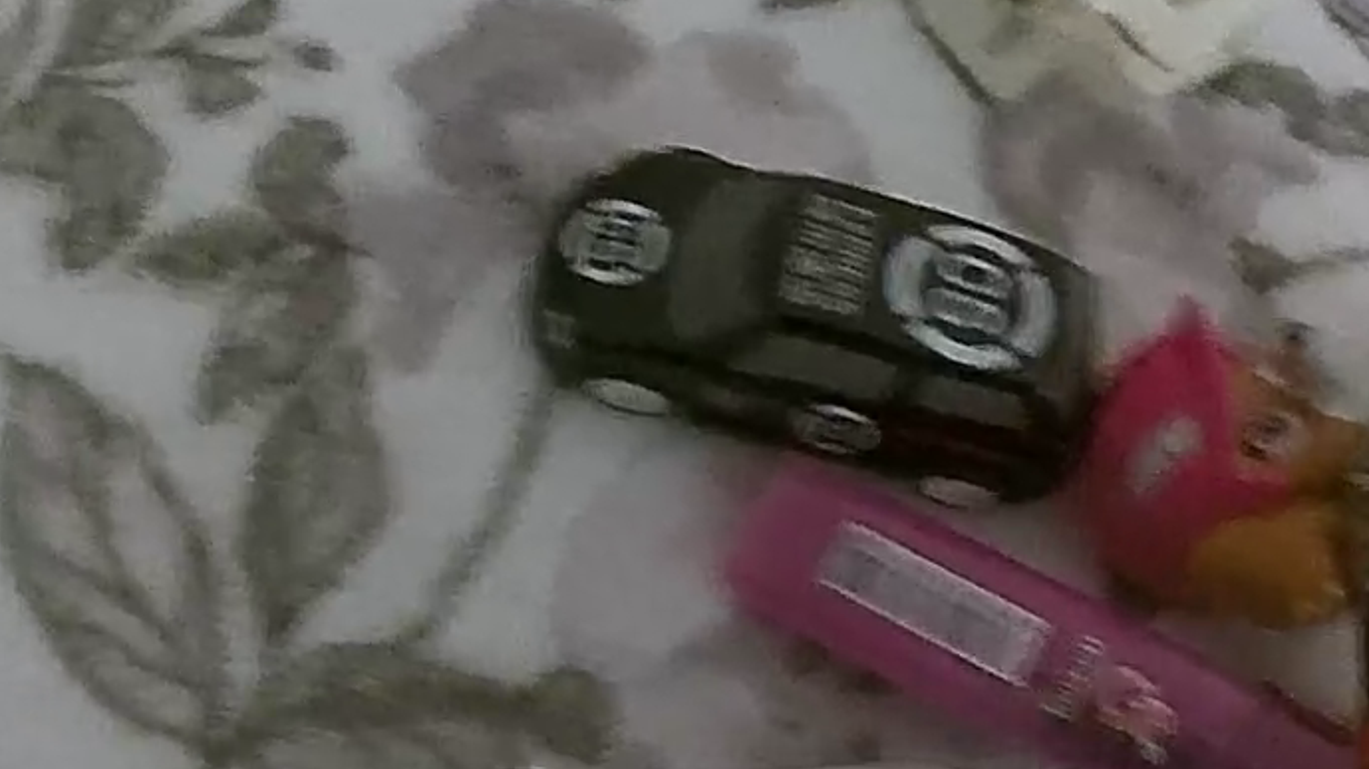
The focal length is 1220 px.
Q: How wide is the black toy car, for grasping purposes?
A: 1.2 in
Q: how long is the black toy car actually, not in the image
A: 2.7 in
